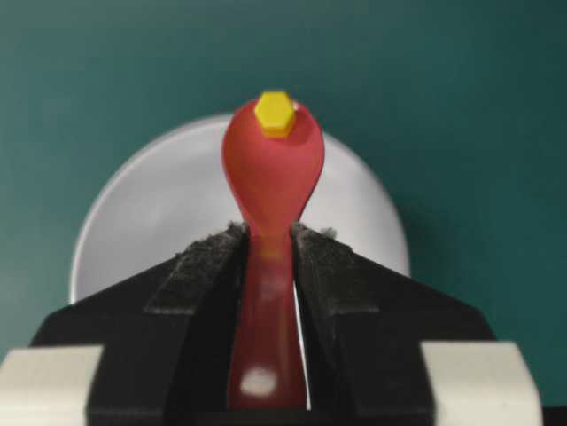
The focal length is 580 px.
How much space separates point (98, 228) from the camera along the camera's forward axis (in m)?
0.27

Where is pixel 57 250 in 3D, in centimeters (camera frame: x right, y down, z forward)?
(-13.0, 1.7, 33.5)

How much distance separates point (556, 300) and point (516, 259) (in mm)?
30

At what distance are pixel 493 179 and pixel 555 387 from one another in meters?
0.12

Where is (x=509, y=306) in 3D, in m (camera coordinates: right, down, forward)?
(0.126, 0.047, 0.315)

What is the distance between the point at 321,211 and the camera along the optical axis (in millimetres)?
300

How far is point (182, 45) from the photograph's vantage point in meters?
0.38

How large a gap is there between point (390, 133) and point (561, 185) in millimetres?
104

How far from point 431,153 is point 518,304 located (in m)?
0.10

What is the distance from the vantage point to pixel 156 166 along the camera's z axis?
28.1cm

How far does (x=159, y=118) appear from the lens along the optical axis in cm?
36.1

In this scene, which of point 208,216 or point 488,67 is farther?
point 488,67

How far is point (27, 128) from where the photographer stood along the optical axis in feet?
1.19

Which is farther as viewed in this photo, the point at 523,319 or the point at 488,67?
the point at 488,67

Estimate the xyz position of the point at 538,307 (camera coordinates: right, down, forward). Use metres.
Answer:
(0.141, 0.047, 0.315)

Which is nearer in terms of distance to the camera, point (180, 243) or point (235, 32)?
point (180, 243)

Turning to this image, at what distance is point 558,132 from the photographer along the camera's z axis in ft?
1.14

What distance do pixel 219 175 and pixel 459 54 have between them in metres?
0.18

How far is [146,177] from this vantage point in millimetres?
281

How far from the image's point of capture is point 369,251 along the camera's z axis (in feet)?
0.92

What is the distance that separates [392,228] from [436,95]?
0.14 m
